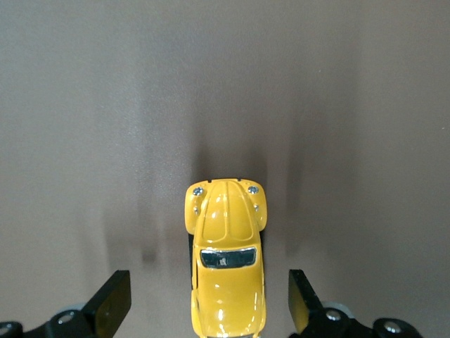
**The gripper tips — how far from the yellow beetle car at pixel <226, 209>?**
around 4.6 centimetres

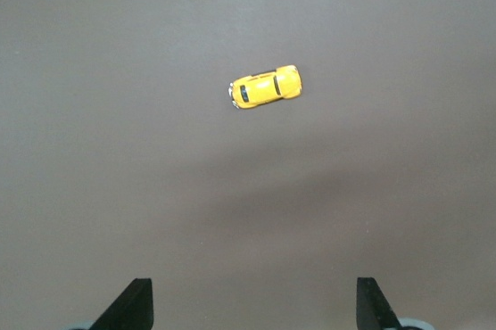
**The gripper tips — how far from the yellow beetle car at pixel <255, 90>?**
around 37.6 centimetres

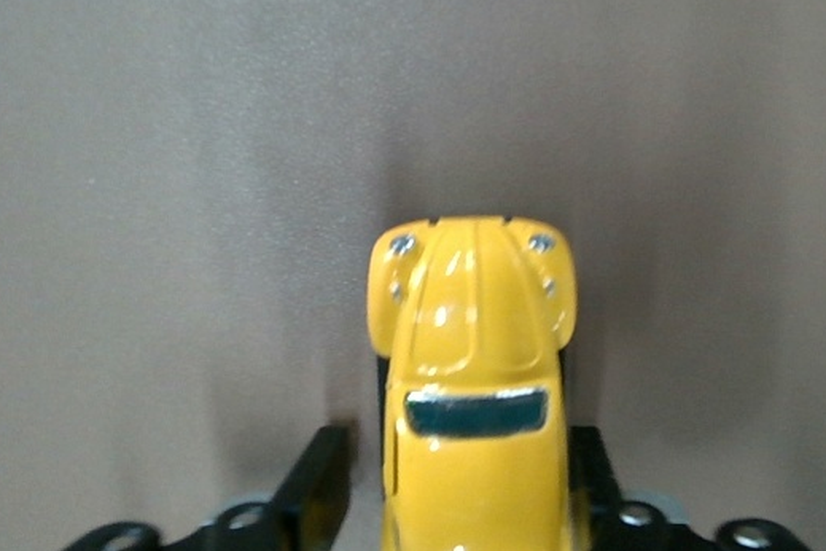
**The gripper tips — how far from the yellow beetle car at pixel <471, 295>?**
around 6.9 centimetres

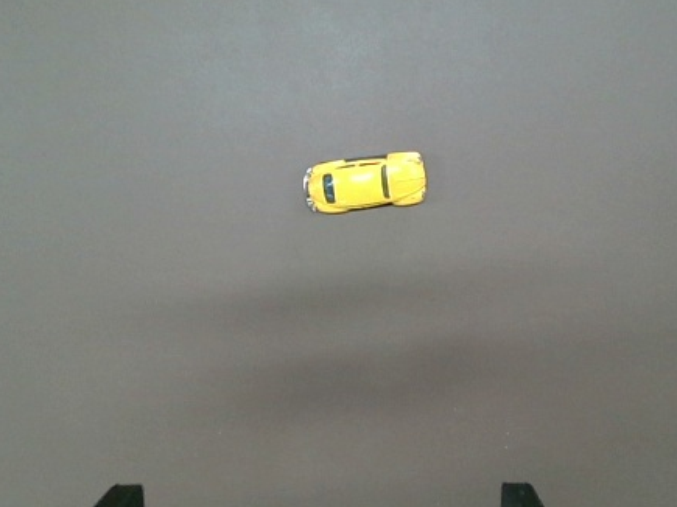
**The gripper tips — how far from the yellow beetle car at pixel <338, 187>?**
around 38.6 centimetres

